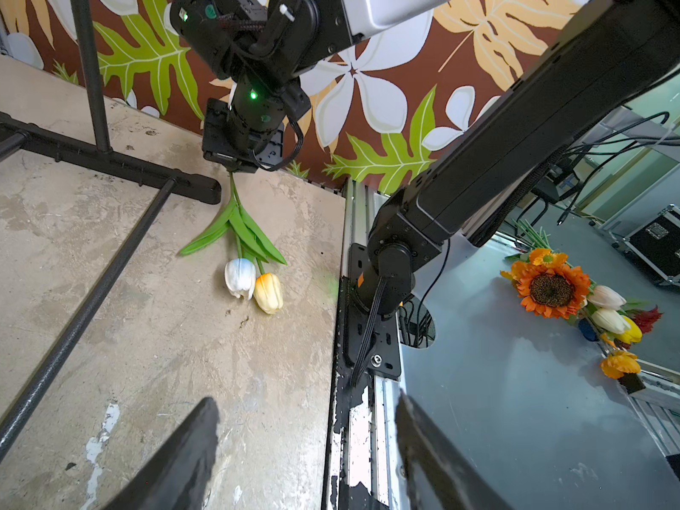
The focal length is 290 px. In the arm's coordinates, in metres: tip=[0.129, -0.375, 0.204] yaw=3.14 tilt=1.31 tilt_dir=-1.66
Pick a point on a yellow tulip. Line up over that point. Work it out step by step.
Yellow tulip: at (267, 287)
Going straight down, the gripper lands at: (232, 509)
Error right in the picture: about 0.001 m
Error up in the picture: about 0.187 m
Picture right, in the arm's axes = (cos(yaw), sin(yaw)) = (cos(3.14), sin(3.14)) = (-1.000, 0.002)
Picture up, in the arm's axes = (-sin(yaw), cos(yaw)) = (-0.002, -1.000)
Move = error right * picture right + error up * picture up = 0.001 * (-1.000, 0.002) + 0.187 * (-0.002, -1.000) = (-0.001, -0.187) m
Target = tip + move = (0.129, -0.375) + (-0.001, -0.187) = (0.128, -0.562) m
Length of the move = sqrt((-0.001)^2 + (-0.187)^2) = 0.187 m
Lined up to begin with (within 0.02 m)? 0.187 >= 0.02, so no
